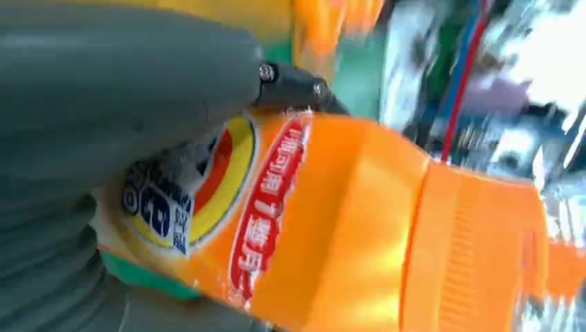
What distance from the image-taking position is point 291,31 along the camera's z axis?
434 millimetres

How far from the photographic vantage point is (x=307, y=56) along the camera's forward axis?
46.5cm
